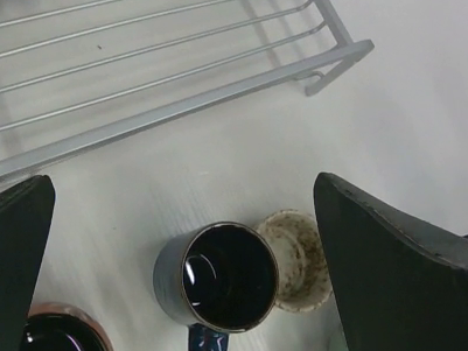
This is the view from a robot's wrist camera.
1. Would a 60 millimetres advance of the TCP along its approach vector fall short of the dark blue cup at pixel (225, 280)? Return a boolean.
false
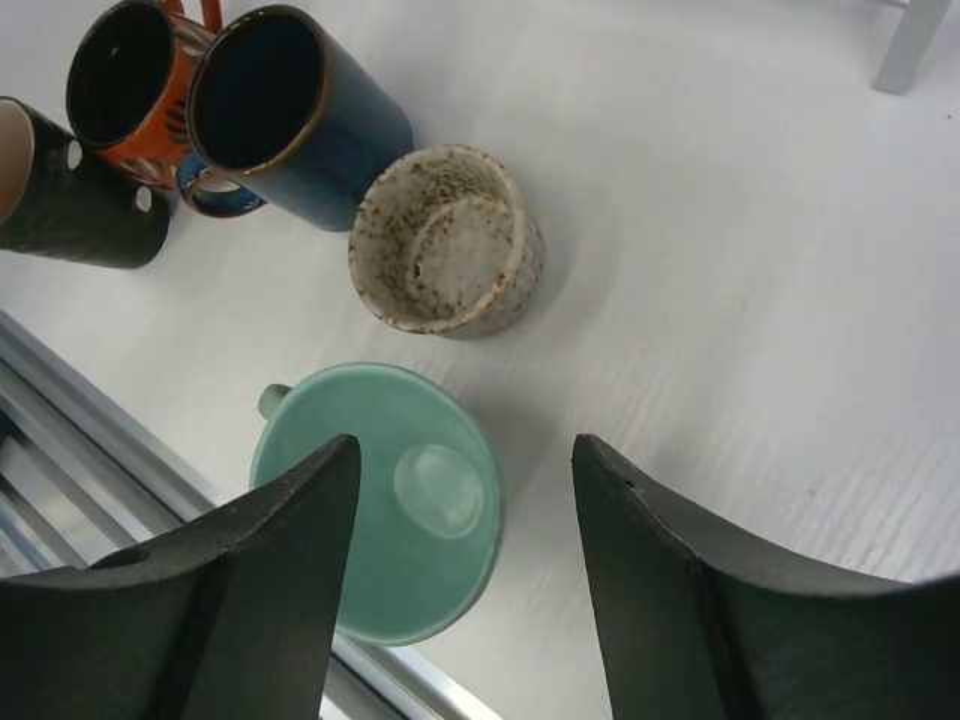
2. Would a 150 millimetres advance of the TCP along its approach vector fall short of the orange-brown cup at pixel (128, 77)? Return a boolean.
true
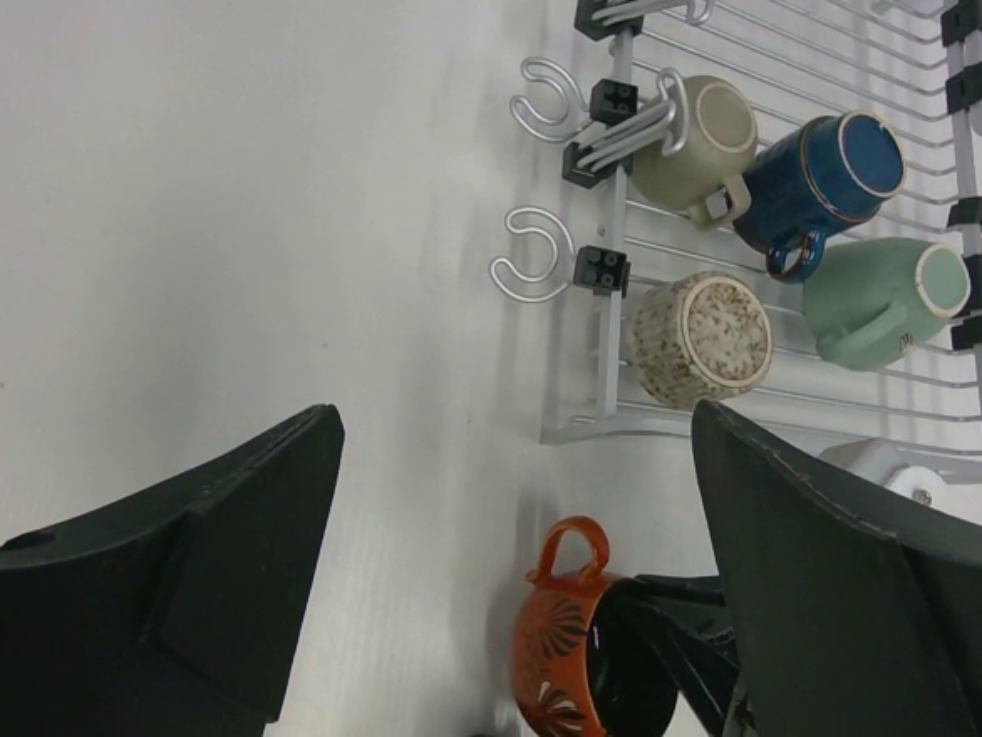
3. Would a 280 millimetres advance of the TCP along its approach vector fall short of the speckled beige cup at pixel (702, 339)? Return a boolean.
false
